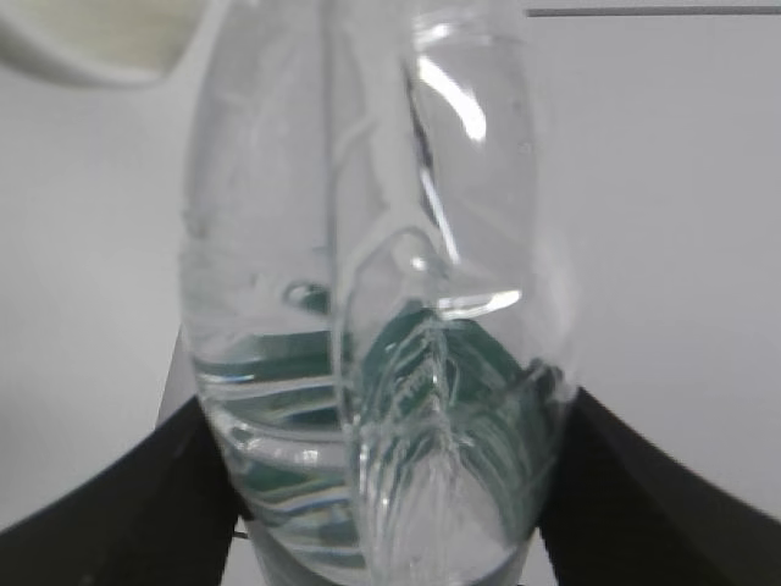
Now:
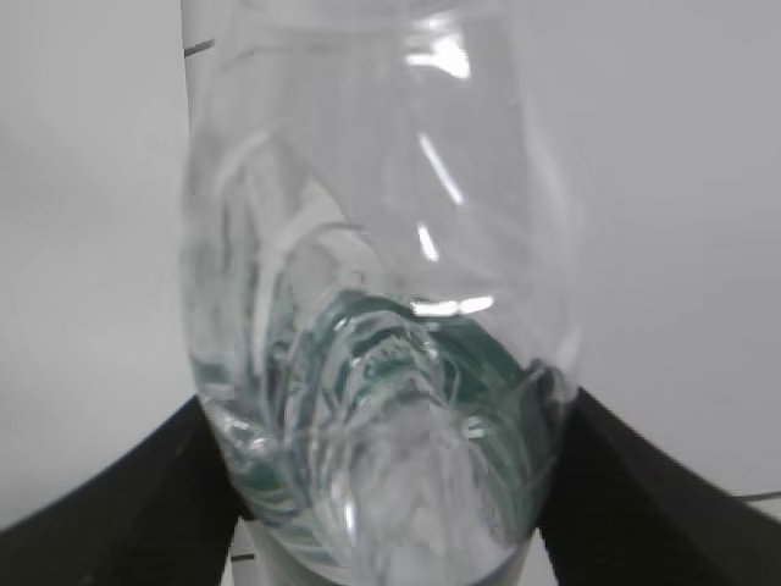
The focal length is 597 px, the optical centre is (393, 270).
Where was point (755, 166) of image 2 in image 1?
[755, 305]
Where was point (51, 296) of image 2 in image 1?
[56, 217]
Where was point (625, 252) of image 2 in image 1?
[613, 346]
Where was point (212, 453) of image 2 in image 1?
on the gripper
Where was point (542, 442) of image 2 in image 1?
on the gripper
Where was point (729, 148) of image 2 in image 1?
[735, 281]
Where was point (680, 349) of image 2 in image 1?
hidden
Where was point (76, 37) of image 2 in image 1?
out of view
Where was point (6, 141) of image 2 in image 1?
[63, 53]
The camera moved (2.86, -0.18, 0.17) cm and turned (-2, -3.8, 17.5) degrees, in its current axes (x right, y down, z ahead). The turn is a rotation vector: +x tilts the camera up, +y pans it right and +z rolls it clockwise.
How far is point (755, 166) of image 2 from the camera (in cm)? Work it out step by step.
Match in image 1: (755, 305)
Lens distortion: small
Without the rotation = (755, 305) rotated by (2, 3.8, -17.5) degrees = (802, 164)
Parallax in x = 802 - 755 = 47 px
Pixels from centre = 802 - 393 = 409 px
Depth = (focal length * move right - pixels from centre * move ahead) / parallax = (597 * 2.86 - 409 * 0.17) / 47 = (1707.42 - 69.53) / 47 = 1637.89 / 47 = 34.8 cm
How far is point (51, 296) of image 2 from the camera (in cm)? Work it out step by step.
Match in image 1: (56, 217)
Lens distortion: small
Without the rotation = (56, 217) rotated by (2, 3.8, -17.5) degrees = (102, 293)
Parallax in x = 102 - 51 = 51 px
Pixels from centre = 102 - 393 = -291 px
Depth = (focal length * move right - pixels from centre * move ahead) / parallax = (597 * 2.86 - (-291) * 0.17) / 51 = (1707.42 - (-49.47)) / 51 = 1756.89 / 51 = 34.4 cm
